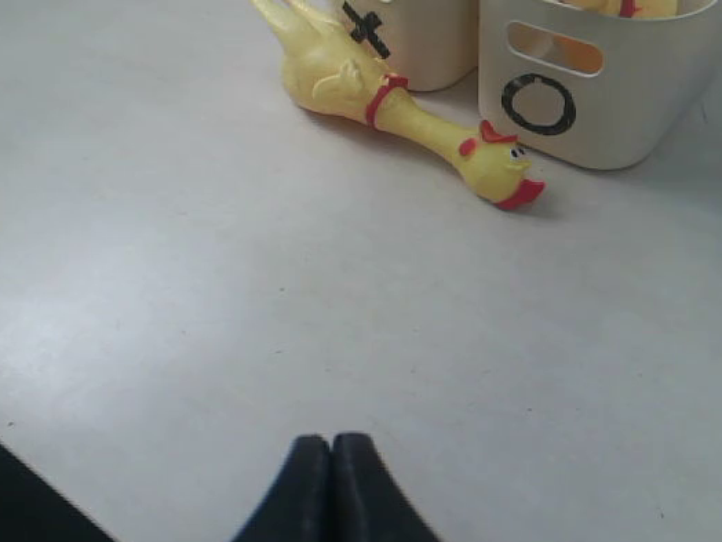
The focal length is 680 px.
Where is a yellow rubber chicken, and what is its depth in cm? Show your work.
Pixel: (331, 76)
Opposite edges: (276, 35), (530, 201)
Span in the image = √((530 − 276)² + (201 − 35)²) = 303 px
Physical span ≈ 26.5 cm
Distance = focal length × physical span / span in the image = 680 × 26.5 / 303 = 59.5 cm
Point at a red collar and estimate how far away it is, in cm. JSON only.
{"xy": [396, 82], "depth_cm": 58.4}
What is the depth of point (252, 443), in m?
0.454
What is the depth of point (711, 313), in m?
0.476
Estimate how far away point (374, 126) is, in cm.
59.8
